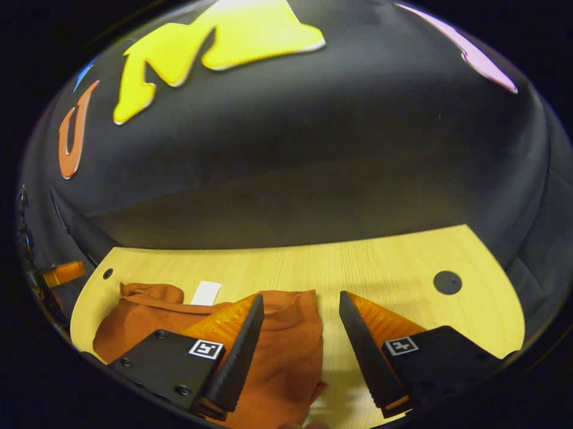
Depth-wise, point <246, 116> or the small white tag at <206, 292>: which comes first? Point <246, 116>
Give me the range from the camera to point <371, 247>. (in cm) Around 30.2cm
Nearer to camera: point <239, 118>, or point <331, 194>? Point <239, 118>
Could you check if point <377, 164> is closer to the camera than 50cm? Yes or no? Yes
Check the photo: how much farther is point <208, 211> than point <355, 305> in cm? Around 20.3cm
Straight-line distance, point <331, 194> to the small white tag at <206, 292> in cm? Around 27.6cm
